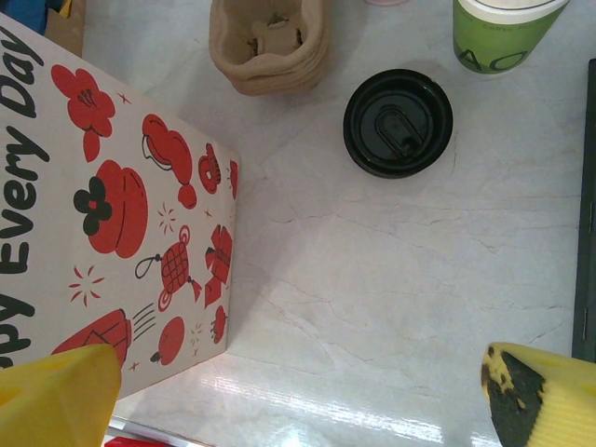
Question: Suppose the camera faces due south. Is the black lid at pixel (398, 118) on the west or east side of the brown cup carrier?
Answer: West

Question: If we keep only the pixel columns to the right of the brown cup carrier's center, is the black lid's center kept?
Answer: Yes

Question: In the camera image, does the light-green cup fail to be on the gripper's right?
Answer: No

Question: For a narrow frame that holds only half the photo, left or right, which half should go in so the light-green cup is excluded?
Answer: Left

